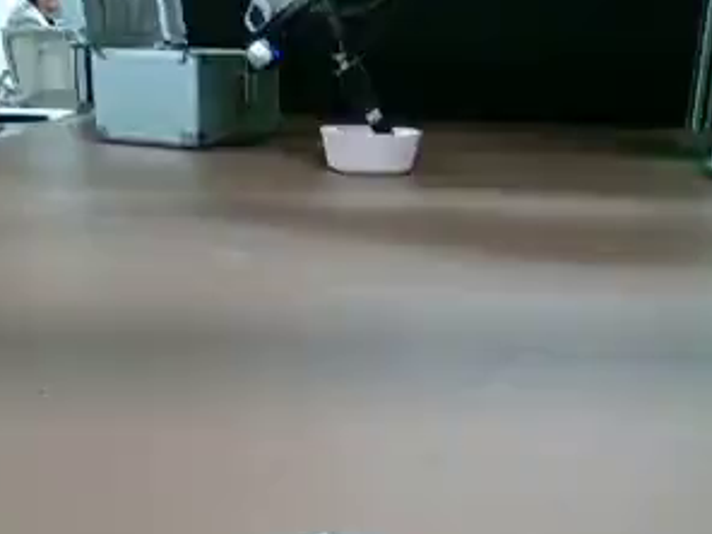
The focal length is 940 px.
The camera is separated from the point at column 451, row 229 by 80 cm.
In this image, the depth of the point at column 489, row 1 is roughly 179 cm.
Judging by eye, the point at column 616, row 87 is 182 cm from the camera.
From where the picture was taken, the point at column 491, row 325 is about 53 cm away.
Of the pair the point at column 679, row 330 and the point at column 313, row 530, the one farther out is the point at column 679, row 330.
The camera's distance to the point at column 686, row 321 comes out to 55 cm.
